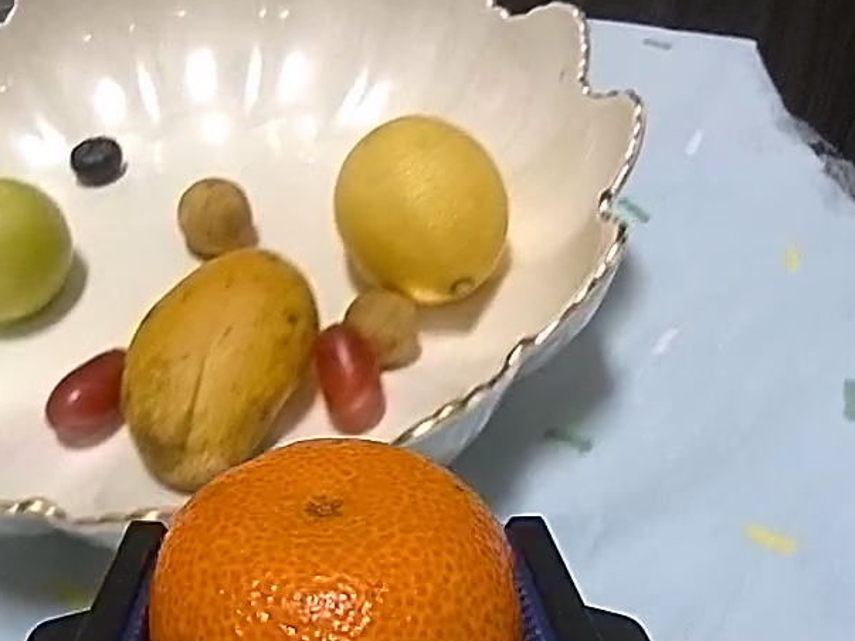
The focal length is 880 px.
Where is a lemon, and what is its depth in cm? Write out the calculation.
Location: (418, 189)
Opposite edges: (380, 125), (465, 295)
Size in pixels = sqrt((465 - 380)^2 + (295 - 125)^2) = 190 px
Real size ≈ 5.8 cm
Distance from the camera = focal length * real size / size in pixels = 880 * 5.8 / 190 = 26.9 cm
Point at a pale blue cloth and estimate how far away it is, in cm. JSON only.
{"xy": [764, 464], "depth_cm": 22.9}
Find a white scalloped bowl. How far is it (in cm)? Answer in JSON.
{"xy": [214, 61], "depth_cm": 36.1}
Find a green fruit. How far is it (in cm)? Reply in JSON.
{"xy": [2, 240], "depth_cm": 26.7}
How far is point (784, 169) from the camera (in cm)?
31.1
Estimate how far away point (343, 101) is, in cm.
35.1
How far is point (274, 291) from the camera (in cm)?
24.3
